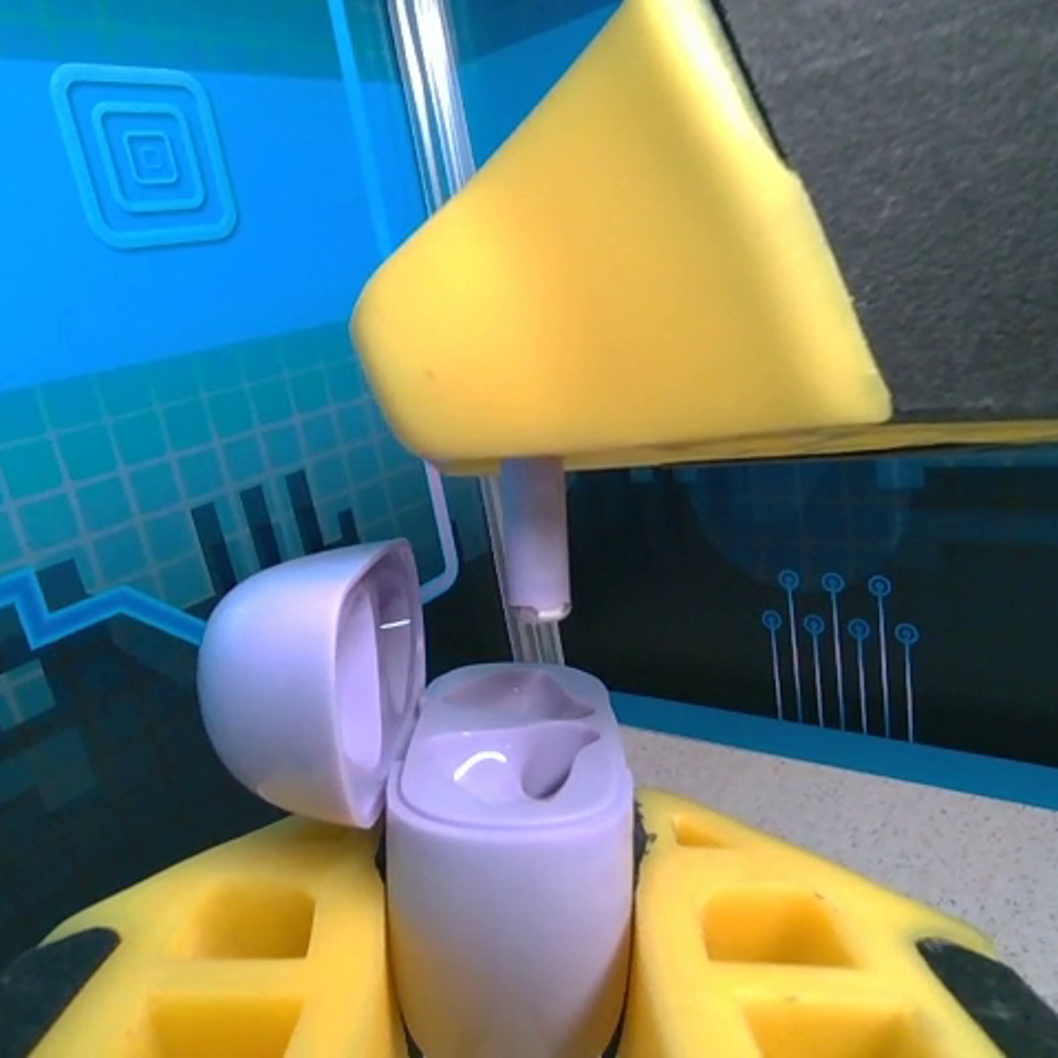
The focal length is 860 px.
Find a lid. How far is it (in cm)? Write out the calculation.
Position in the image: (314, 649)
Edge pixels: (311, 556), (311, 816)
Size in the image = 816 - 556 = 260 px
Physical size: about 2.4 cm
Depth = focal length * physical size / size in the image = 860 * 2.4 / 260 = 7.9 cm
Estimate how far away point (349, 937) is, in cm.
6.9
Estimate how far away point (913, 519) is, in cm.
63.8
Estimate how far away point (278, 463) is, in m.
0.672
